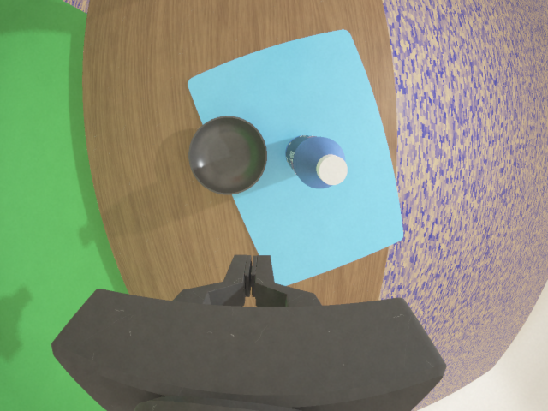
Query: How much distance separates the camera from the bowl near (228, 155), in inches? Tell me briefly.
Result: The bowl near (228, 155) is at a depth of 15.2 inches.
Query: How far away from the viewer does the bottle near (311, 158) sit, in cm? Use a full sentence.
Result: The distance from the camera to the bottle near (311, 158) is 25.3 centimetres.
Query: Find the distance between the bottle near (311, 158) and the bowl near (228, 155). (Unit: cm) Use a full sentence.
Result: The vector from the bottle near (311, 158) to the bowl near (228, 155) has a length of 18.1 centimetres.
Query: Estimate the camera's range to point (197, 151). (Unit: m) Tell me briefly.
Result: The camera is separated from point (197, 151) by 0.368 metres.
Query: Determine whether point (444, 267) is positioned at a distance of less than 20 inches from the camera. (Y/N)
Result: N
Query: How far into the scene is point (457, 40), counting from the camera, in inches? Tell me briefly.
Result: Point (457, 40) sits 33.8 inches from the camera.
